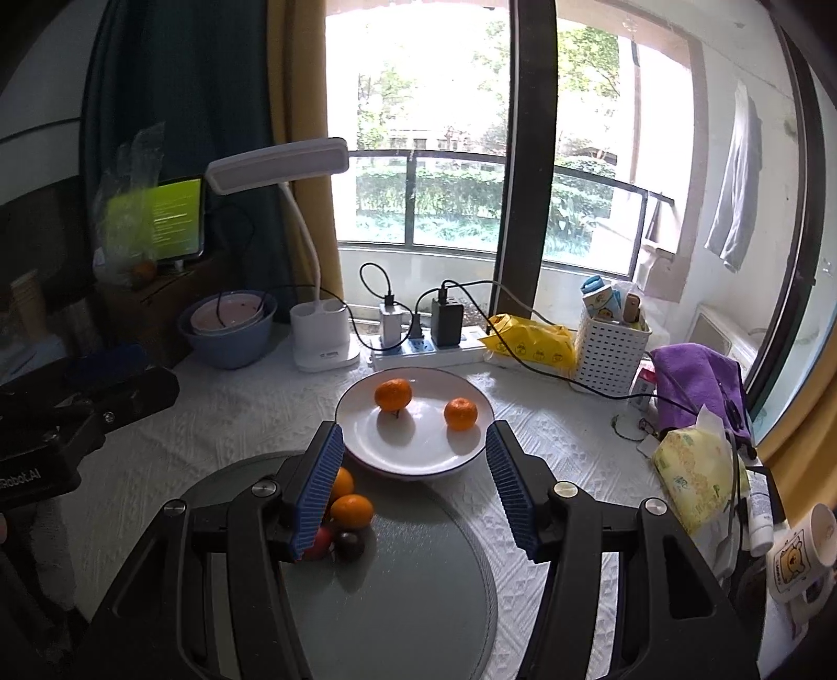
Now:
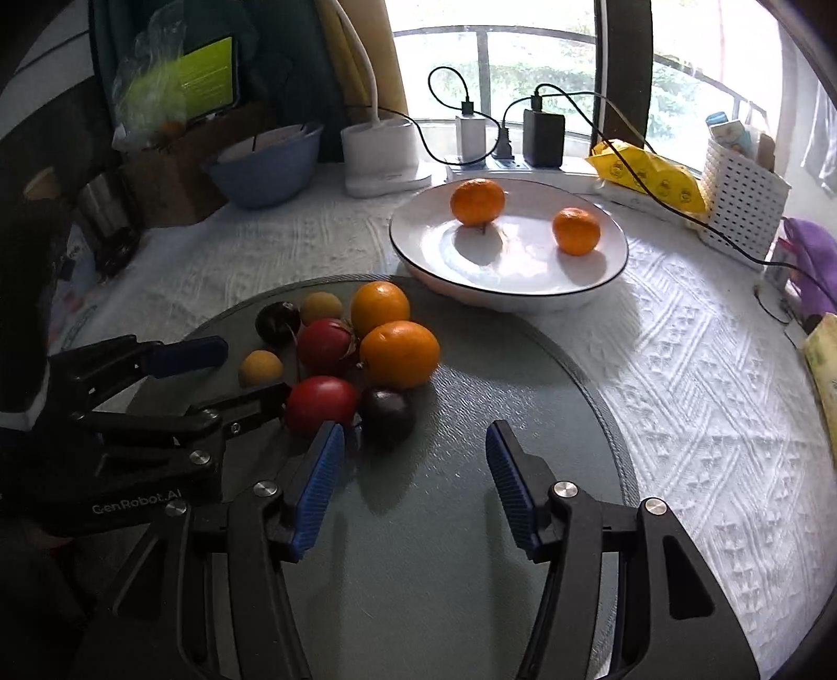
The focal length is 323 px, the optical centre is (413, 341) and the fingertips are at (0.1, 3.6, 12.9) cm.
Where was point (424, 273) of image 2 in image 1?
[358, 460]
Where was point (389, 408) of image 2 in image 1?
[350, 541]
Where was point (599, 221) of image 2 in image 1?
[477, 405]
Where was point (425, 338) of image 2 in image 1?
[365, 506]
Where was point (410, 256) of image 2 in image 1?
[349, 443]
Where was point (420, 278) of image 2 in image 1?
[356, 461]
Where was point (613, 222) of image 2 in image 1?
[489, 401]
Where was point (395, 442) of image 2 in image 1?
[353, 558]
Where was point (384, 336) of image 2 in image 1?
[343, 504]
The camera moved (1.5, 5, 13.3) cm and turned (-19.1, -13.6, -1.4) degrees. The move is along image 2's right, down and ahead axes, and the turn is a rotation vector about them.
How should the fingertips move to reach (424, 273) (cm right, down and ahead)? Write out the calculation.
Same point in image 1: (358, 460)
Lens distortion: too large to triangulate
Estimated depth ≈ 18.0 cm
Right of the camera = (x − centre x) × depth / focal length = (424 − 413) × 18.0 / 323 = 0.6 cm
Down from the camera = (y − centre y) × depth / focal length = (273 − 341) × 18.0 / 323 = -3.8 cm
From the fingertips = (right, down, depth) − fingertips = (0.6, -3.8, 18.0) − (0.1, 3.6, 12.9) = (0.5, -7.4, 5.1) cm
Is that point where the fingertips would close? no
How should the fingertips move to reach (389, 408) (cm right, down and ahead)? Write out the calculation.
Same point in image 1: (350, 541)
Lens distortion: too large to triangulate
Estimated depth ≈ 13.0 cm
Right of the camera = (x − centre x) × depth / focal length = (389 − 413) × 13.0 / 323 = -1.0 cm
Down from the camera = (y − centre y) × depth / focal length = (408 − 341) × 13.0 / 323 = 2.7 cm
From the fingertips = (right, down, depth) − fingertips = (-1.0, 2.7, 13.0) − (0.1, 3.6, 12.9) = (-1.1, -0.9, 0.1) cm
Is that point where the fingertips would close? yes
